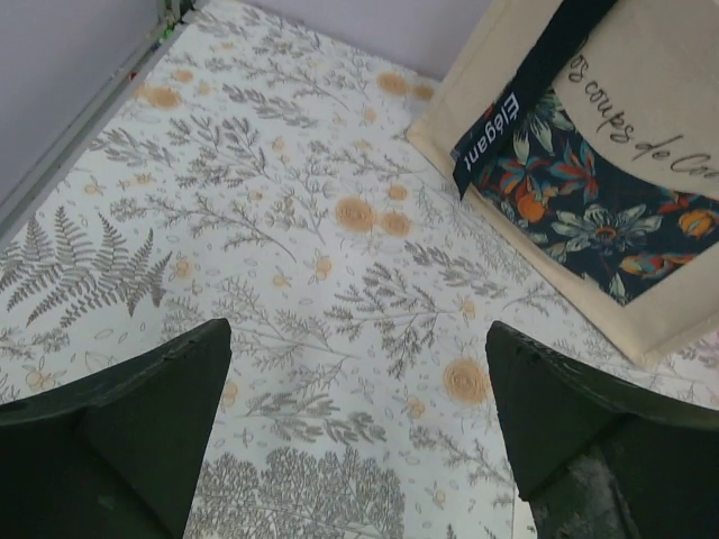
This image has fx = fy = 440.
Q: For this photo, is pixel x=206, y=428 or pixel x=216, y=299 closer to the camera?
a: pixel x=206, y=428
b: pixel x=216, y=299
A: a
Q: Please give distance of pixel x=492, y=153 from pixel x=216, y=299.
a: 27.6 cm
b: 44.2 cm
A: a
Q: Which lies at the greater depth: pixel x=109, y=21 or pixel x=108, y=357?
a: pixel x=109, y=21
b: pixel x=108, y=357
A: a
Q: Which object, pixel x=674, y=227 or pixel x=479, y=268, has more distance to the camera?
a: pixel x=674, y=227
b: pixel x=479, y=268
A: b
